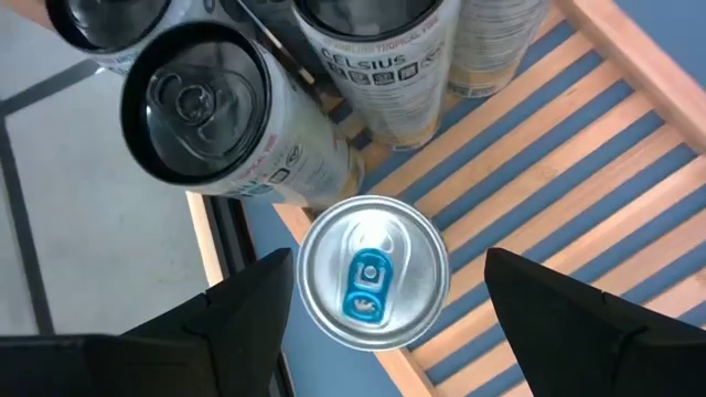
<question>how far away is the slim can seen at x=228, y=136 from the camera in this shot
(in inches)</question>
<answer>4.7 inches</answer>
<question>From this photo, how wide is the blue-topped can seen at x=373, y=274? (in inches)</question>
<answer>2.1 inches</answer>
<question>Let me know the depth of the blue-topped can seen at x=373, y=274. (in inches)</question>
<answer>4.9 inches</answer>
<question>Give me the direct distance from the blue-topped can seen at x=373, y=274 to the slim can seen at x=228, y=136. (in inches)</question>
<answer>2.7 inches</answer>
